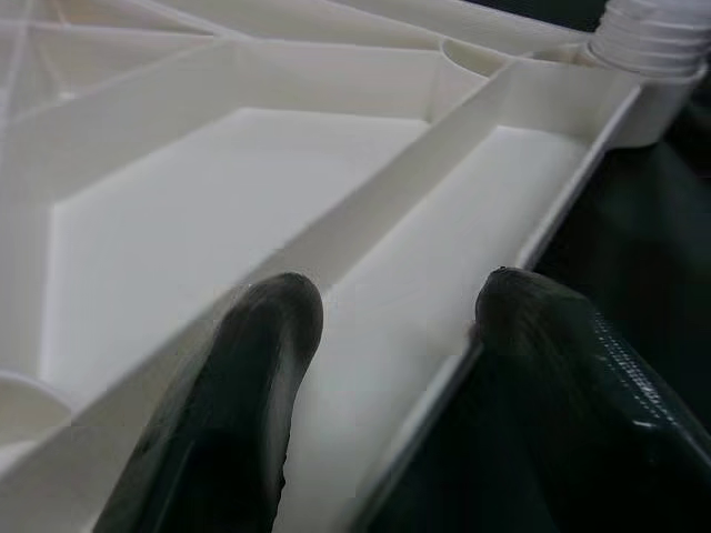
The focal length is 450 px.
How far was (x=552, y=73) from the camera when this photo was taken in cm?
20.7

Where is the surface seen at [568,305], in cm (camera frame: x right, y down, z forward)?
(3.5, 0.6, 7.4)

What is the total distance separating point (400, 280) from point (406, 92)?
11.1 cm

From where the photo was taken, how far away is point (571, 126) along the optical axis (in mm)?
217

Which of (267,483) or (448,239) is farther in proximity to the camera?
(448,239)

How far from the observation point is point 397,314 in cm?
14.4

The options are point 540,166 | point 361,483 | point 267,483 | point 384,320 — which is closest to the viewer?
point 267,483

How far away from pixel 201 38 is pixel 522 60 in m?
0.16

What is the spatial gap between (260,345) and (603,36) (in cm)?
22.5

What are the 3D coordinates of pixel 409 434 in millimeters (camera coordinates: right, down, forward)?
(11, 36, 95)

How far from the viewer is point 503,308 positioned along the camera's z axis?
0.281 ft

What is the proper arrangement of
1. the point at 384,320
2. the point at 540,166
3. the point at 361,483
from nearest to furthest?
the point at 361,483, the point at 384,320, the point at 540,166

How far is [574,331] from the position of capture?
6.9 cm

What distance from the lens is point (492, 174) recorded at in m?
0.19

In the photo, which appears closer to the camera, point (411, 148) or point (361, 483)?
point (361, 483)

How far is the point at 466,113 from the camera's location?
0.658 ft

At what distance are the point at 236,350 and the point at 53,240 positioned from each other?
0.425 ft

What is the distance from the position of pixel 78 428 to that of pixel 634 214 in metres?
0.22

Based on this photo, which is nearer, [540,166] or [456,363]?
[456,363]

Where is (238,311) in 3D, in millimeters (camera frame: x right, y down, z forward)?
(-21, 8, 77)

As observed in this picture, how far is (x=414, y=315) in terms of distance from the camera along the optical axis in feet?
0.47

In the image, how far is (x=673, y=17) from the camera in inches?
7.71

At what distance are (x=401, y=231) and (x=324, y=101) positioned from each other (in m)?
0.09
